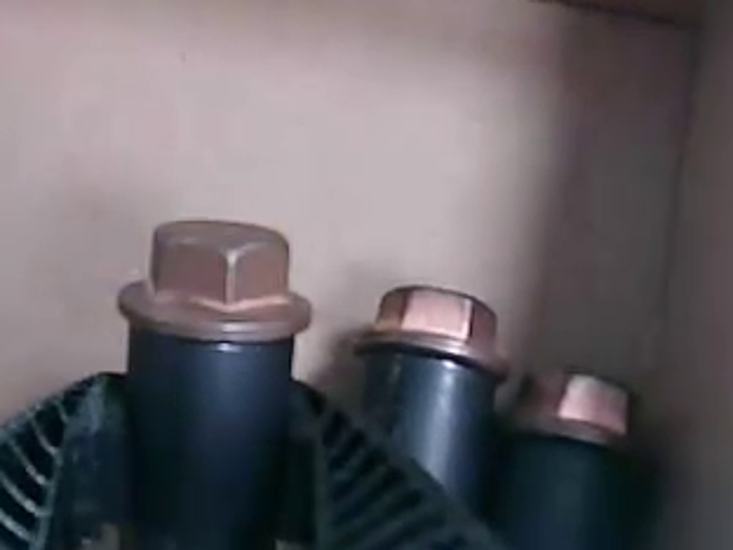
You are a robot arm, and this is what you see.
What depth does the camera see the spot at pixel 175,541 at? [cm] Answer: 12.0 centimetres
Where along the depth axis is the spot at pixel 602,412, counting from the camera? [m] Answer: 0.136 metres
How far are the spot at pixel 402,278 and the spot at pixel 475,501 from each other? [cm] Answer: 3.7 centimetres
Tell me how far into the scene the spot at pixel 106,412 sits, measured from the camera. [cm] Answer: 12.1 centimetres
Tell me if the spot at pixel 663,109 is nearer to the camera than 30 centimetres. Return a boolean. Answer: true
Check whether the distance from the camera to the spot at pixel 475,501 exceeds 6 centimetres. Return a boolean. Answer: true
